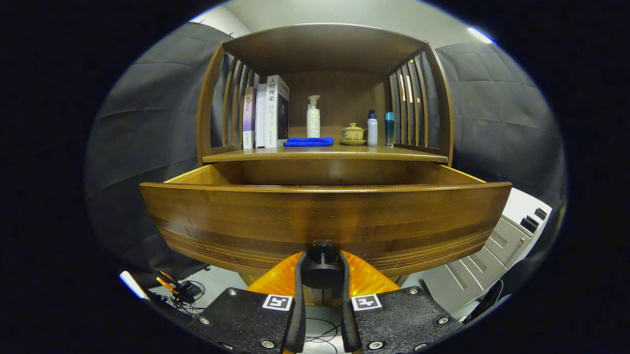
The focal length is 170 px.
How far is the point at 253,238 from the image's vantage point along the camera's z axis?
14.7 cm

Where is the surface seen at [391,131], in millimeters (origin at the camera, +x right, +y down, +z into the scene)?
(261, -185, 514)

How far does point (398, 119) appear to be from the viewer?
1.720 ft

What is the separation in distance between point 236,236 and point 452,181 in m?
0.354

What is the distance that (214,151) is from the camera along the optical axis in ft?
1.134

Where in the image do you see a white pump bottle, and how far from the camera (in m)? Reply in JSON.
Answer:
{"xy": [313, 117], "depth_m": 0.505}

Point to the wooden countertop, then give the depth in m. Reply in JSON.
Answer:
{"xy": [325, 154], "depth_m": 0.297}

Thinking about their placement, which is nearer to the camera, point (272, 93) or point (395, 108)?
point (272, 93)

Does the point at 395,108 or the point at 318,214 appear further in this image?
the point at 395,108

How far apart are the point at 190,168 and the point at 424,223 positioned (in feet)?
3.383

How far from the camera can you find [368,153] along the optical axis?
0.963ft

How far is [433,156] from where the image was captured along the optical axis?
0.902 feet

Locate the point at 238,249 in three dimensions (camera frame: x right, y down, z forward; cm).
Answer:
(-8.5, 9.0, 15.2)

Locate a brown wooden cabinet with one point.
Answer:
[323,47]

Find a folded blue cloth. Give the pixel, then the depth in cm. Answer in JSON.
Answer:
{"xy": [309, 142], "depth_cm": 48.2}

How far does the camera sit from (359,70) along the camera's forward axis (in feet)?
1.670

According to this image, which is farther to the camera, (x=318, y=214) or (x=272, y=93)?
(x=272, y=93)

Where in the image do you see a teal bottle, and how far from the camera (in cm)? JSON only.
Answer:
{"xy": [389, 129], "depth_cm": 51.3}

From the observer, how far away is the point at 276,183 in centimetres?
43.9

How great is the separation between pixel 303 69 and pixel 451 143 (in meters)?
0.598

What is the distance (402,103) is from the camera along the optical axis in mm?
458

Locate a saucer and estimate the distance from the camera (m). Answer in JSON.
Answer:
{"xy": [352, 142], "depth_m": 0.506}

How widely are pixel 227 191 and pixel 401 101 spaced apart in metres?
0.586
